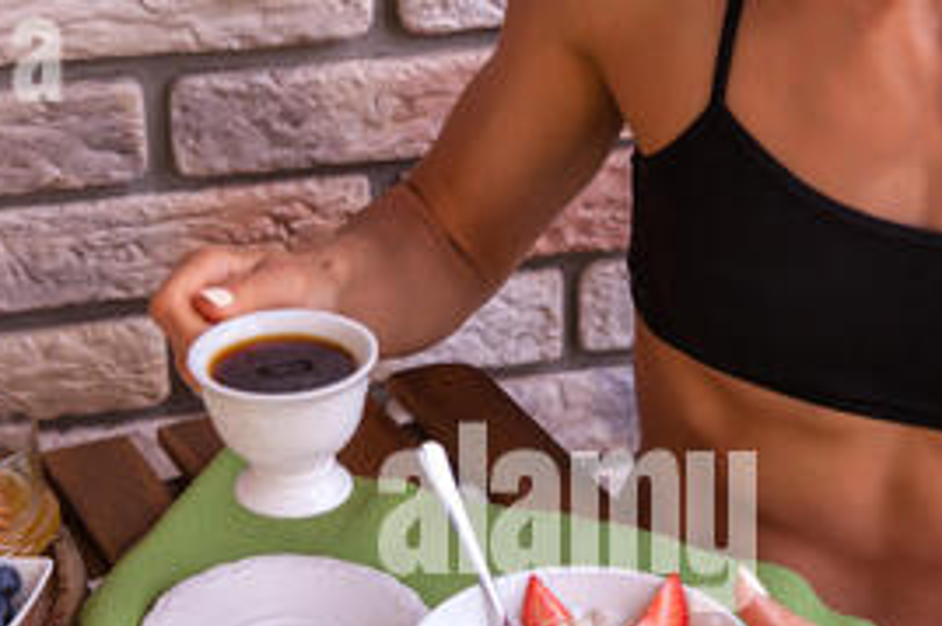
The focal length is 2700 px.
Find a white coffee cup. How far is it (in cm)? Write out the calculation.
Position in the image: (288, 417)
Edges: (278, 313), (295, 515)
Size in pixels = √((295 − 278)² + (515 − 313)²) = 203 px
Actual size ≈ 9.5 cm
Depth = focal length × actual size ÷ size in pixels = 2700 × 9.5 ÷ 203 = 126.4 cm
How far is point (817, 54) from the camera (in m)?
1.327
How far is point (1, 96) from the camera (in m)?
1.489
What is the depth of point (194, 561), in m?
1.275
